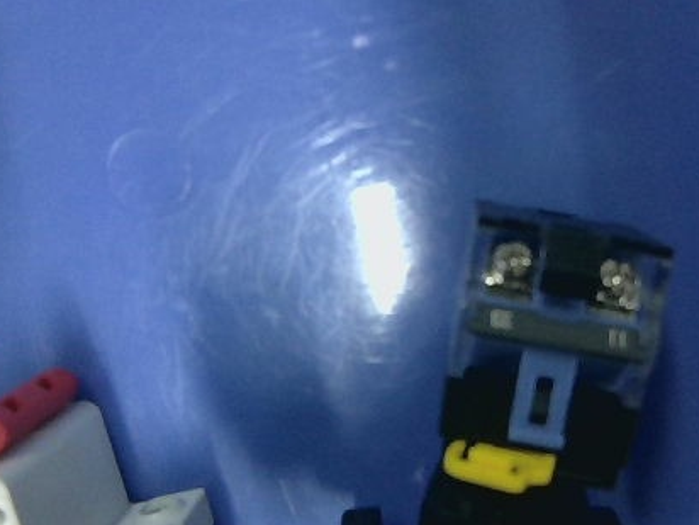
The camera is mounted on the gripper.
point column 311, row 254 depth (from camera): 15 centimetres
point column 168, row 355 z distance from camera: 16 centimetres
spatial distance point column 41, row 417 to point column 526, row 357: 9 centimetres
